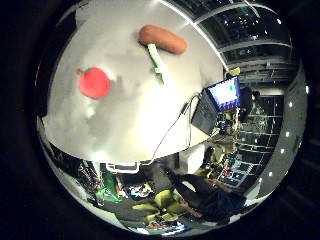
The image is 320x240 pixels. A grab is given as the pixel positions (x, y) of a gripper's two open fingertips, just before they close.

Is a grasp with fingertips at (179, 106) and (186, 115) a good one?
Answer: Yes

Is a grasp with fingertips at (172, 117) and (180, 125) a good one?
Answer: No

